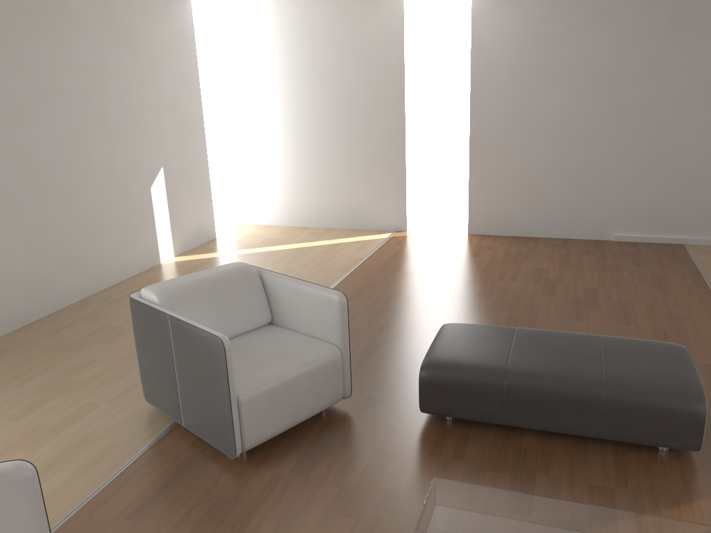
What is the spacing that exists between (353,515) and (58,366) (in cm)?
243

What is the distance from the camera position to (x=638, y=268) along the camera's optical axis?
547 cm

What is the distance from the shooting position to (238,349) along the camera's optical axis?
3.21 m

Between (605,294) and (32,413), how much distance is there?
13.4 feet

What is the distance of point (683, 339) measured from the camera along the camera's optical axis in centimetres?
401

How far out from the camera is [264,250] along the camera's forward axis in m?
6.52

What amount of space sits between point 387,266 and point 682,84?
3254mm

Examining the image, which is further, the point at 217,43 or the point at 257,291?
the point at 217,43

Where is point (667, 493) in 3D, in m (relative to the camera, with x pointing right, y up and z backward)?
(1.30, -0.94, -2.56)

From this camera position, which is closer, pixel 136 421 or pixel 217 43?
pixel 136 421

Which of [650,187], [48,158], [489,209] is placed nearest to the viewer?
[48,158]

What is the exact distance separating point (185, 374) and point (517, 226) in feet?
15.2

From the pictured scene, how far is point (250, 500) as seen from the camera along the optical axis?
103 inches

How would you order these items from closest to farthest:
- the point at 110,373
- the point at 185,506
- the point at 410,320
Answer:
the point at 185,506 < the point at 110,373 < the point at 410,320

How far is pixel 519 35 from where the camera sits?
20.1 feet

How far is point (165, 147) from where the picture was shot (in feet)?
20.2

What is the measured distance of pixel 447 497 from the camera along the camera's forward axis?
2127mm

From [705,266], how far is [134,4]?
564 cm

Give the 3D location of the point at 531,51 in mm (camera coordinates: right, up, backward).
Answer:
(1754, 2149, -6136)

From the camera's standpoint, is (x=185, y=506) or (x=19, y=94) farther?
(x=19, y=94)

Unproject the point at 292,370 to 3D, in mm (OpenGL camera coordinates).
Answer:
(-303, -500, -2966)

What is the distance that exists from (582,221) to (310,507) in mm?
4879

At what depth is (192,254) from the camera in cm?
649
